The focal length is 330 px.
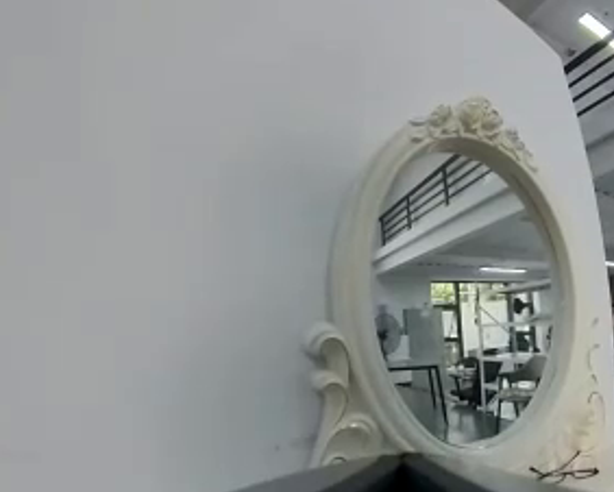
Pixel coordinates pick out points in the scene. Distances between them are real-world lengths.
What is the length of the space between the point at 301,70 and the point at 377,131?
0.556 ft

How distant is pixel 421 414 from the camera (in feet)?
1.473

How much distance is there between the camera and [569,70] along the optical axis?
2679 millimetres

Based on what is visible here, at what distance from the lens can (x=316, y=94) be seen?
55.4cm

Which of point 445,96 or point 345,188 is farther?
point 445,96

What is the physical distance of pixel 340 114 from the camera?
0.552 meters

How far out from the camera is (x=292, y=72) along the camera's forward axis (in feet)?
1.826

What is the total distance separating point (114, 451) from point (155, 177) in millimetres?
372

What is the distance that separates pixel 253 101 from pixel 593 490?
2.936 feet

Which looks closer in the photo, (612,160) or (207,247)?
(207,247)

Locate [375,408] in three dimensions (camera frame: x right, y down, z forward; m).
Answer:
(0.088, 0.224, 0.411)

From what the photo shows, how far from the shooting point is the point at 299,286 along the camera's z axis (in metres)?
0.471

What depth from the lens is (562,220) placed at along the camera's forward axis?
1.833 feet

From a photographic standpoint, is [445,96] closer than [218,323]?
No

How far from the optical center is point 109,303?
42.3 centimetres

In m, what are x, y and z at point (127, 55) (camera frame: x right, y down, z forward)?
(-0.305, -0.315, 0.513)

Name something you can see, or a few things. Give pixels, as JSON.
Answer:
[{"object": "mirror", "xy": [493, 318]}]

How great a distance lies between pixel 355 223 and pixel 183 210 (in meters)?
0.242
